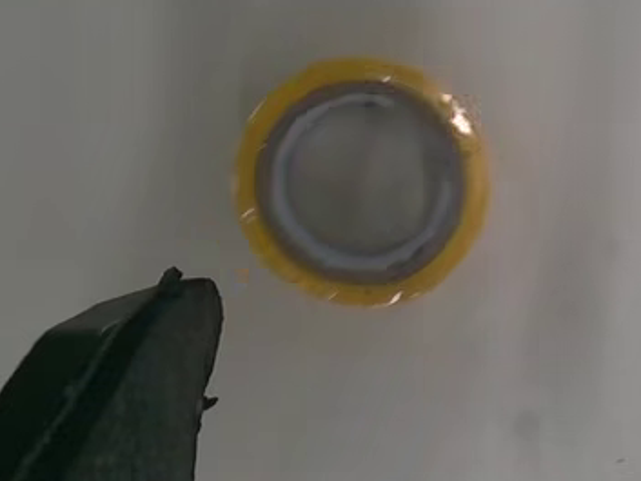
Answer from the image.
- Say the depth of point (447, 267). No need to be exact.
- Roughly 14 centimetres from the viewpoint.
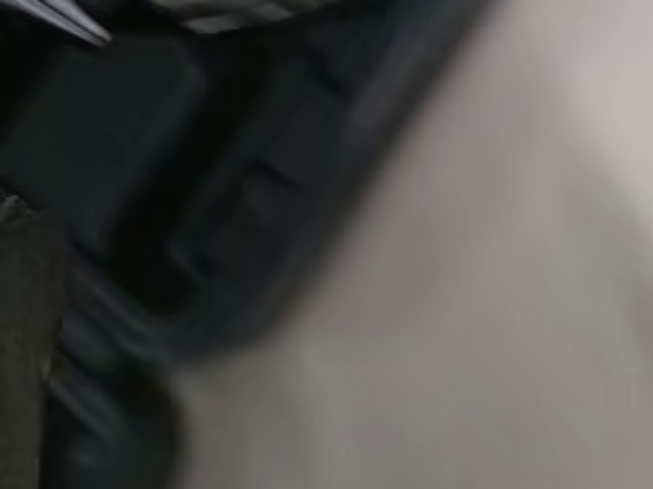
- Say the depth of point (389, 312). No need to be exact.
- Roughly 15 centimetres from the viewpoint.
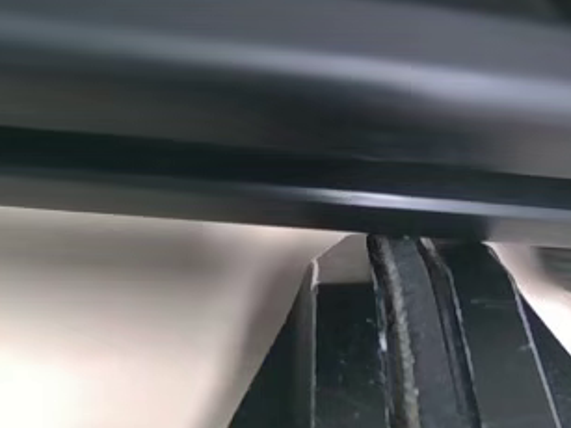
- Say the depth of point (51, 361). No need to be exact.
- Roughly 9 centimetres from the viewpoint.
